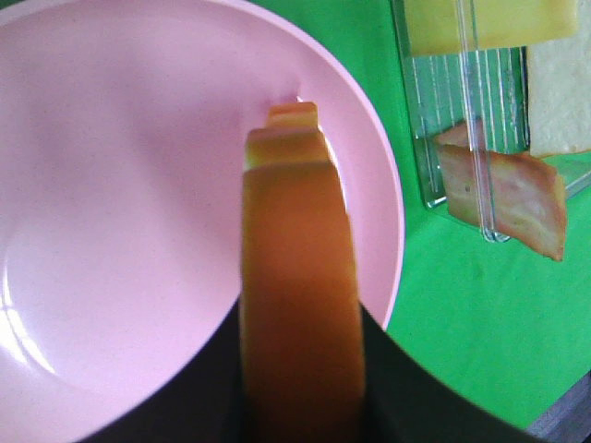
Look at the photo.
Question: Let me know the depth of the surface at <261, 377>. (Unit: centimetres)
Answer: 6.8 cm

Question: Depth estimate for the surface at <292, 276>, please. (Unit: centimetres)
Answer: 6.9 cm

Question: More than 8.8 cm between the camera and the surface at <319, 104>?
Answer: yes

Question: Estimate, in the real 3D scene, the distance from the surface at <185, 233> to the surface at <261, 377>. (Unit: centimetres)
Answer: 12.6 cm

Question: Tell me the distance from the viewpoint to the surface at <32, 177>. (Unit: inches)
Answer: 6.0 in

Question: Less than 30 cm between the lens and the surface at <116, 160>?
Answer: yes

